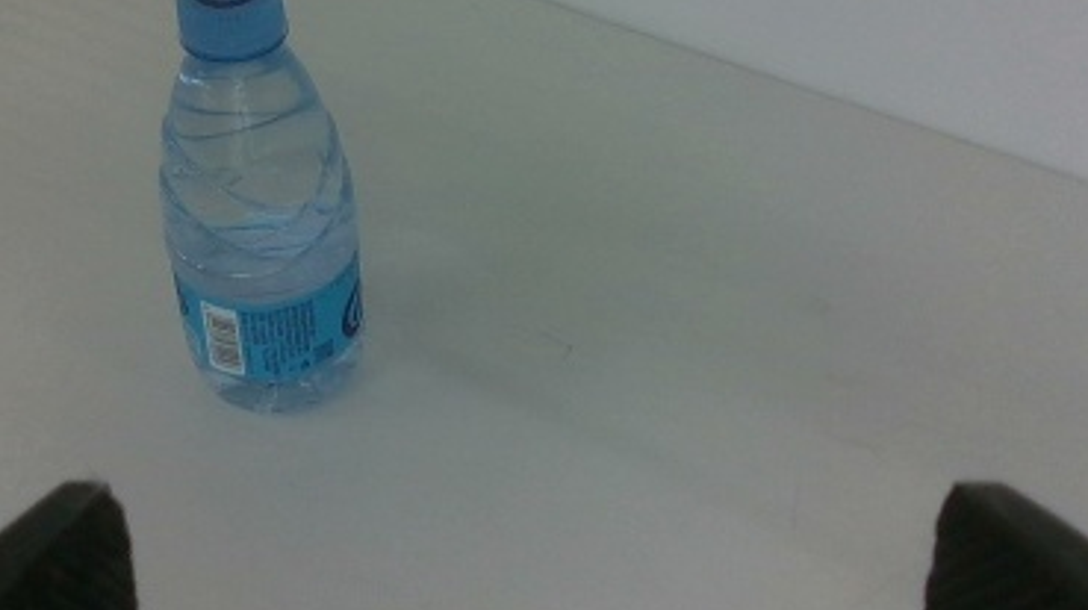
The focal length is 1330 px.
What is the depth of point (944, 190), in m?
0.58
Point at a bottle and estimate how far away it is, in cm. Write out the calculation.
Location: (252, 175)
Edges: (165, 198), (349, 180)
Apparent size = √((349 − 165)² + (198 − 180)²) = 185 px
Actual size ≈ 6.0 cm
Distance = focal length × actual size / apparent size = 1330 × 6.0 / 185 = 43.1 cm
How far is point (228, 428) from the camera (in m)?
0.49
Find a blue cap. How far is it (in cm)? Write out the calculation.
Location: (234, 25)
Edges: (178, 14), (284, 14)
Apparent size = 284 − 178 = 106 px
Actual size ≈ 3.1 cm
Distance = focal length × actual size / apparent size = 1330 × 3.1 / 106 = 38.9 cm
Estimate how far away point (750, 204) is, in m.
0.57
